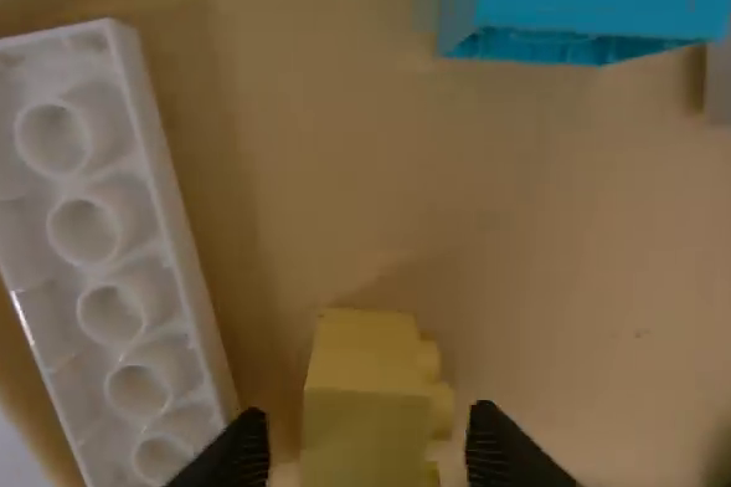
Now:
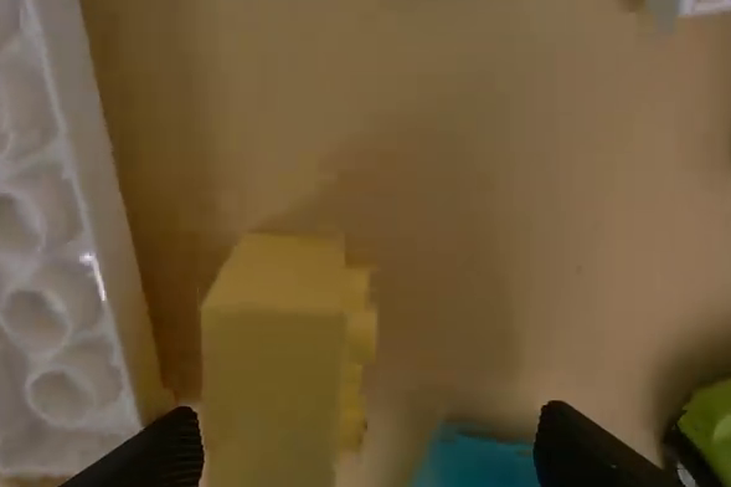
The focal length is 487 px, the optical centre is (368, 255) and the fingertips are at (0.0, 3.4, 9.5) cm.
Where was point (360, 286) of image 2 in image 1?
[433, 360]
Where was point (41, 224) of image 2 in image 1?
[141, 308]
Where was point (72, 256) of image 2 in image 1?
[173, 333]
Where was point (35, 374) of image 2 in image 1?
[138, 442]
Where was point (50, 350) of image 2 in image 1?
[150, 419]
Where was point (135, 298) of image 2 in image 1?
[227, 369]
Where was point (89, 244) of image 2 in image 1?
[190, 322]
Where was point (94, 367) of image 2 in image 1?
[192, 433]
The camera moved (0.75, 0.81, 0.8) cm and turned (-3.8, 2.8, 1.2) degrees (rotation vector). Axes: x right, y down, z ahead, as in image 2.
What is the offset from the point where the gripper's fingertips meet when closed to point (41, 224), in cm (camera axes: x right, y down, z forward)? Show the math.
In image 1: (141, 308)
Lens distortion: small
Corrected for the turn = (141, 308) rotated by (3.8, -2.8, -1.2) degrees = (114, 281)
Shift in x = 114 − 41 = 73 px
Pixels from centre = 114 − 368 = -254 px
Depth = (focal length × move right − pixels from centre × move ahead) ÷ shift = (487 × 0.75 − (-254) × 0.8) ÷ 73 = (365.25 − (-203.2)) ÷ 73 = 568.45 ÷ 73 = 7.8 cm
Right of the camera = (x − centre x) × depth ÷ focal length = (41 − 368) × 7.8 ÷ 487 = -5.2 cm
Down from the camera = (y − centre y) × depth ÷ focal length = (224 − 255) × 7.8 ÷ 487 = -0.5 cm
From the fingertips = (right, down, depth) − fingertips = (-5.2, -0.5, 7.8) − (0.0, 3.4, 9.5) = (-5.2, -3.9, -1.7) cm
Between the fingers? no
